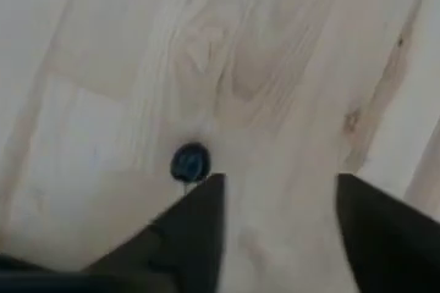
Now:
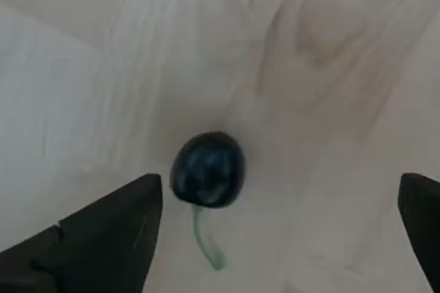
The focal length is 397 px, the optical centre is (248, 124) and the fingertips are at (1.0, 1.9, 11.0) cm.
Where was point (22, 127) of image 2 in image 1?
[81, 149]
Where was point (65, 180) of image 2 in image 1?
[107, 176]
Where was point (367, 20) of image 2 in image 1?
[270, 71]
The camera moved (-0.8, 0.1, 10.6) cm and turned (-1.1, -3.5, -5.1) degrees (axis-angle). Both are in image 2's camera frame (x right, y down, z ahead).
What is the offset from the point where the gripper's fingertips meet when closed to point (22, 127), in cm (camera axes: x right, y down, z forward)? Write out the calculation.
Same point in image 1: (81, 149)
Lens distortion: small
With the camera's turn undone = (81, 149) rotated by (1.1, 3.5, 5.1) degrees = (108, 127)
Shift in x = 108 - 22 = 86 px
Pixels from centre = 108 - 248 = -140 px
Depth = (focal length * move right - pixels from centre * move ahead) / shift = (397 * (-0.8) - (-140) * 10.6) / 86 = (-317.6 - (-1484)) / 86 = 1166.4 / 86 = 13.6 cm
Right of the camera = (x - centre x) * depth / focal length = (22 - 248) * 13.6 / 397 = -7.7 cm
Down from the camera = (y - centre y) * depth / focal length = (127 - 124) * 13.6 / 397 = 0.1 cm
From the fingertips = (right, down, depth) - fingertips = (-7.7, 0.1, 13.6) - (1.0, 1.9, 11.0) = (-8.7, -1.8, 2.6) cm
If I closed now, would that point be between the fingertips? no
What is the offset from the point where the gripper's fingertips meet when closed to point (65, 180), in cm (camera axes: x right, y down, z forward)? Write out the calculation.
Same point in image 1: (107, 176)
Lens distortion: small
With the camera's turn undone = (107, 176) rotated by (1.1, 3.5, 5.1) degrees = (130, 156)
Shift in x = 130 - 65 = 65 px
Pixels from centre = 130 - 248 = -118 px
Depth = (focal length * move right - pixels from centre * move ahead) / shift = (397 * (-0.8) - (-118) * 10.6) / 65 = (-317.6 - (-1250.8)) / 65 = 933.2 / 65 = 14.4 cm
Right of the camera = (x - centre x) * depth / focal length = (65 - 248) * 14.4 / 397 = -6.6 cm
Down from the camera = (y - centre y) * depth / focal length = (180 - 124) * 14.4 / 397 = 2.0 cm
From the fingertips = (right, down, depth) - fingertips = (-6.6, 2.0, 14.4) - (1.0, 1.9, 11.0) = (-7.6, 0.1, 3.4) cm
If I closed now, would that point be between the fingertips? no
